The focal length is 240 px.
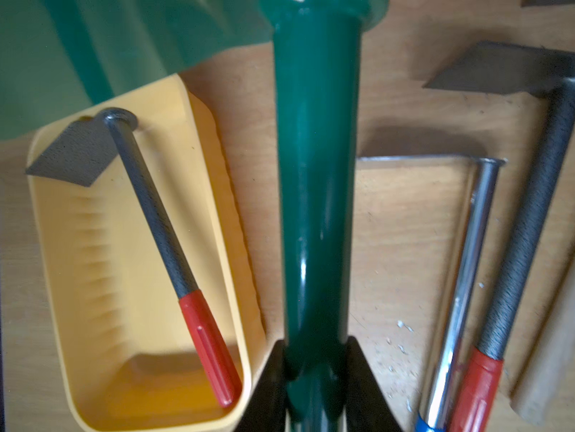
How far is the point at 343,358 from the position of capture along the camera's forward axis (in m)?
0.070

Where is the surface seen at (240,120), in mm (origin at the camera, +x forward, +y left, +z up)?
(308, 57, 112)

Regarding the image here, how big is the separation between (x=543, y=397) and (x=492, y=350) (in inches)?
2.14

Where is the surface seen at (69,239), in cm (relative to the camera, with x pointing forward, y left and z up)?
(33.1, 27.4, -2.8)

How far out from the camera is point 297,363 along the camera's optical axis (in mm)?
69

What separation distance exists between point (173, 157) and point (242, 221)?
0.429 ft

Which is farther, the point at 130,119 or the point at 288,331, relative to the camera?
the point at 130,119

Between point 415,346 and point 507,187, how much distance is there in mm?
170

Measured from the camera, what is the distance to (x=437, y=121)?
23.1 cm

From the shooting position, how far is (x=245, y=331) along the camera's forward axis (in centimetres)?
23.6

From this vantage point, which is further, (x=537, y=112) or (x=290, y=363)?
(x=537, y=112)

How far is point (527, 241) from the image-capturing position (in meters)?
0.188

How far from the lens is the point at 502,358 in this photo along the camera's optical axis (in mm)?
199

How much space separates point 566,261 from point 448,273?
0.098 meters

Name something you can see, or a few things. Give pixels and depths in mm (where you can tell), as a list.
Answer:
- yellow storage box (152,424)
- blue grip (427,431)
- red grip (476,392): 206 mm
- small hoe (156,217): 280 mm
- green hoe (317,187)

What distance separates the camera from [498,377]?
20.0 centimetres

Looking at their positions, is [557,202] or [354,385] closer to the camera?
[354,385]

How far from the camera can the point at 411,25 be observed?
240 millimetres
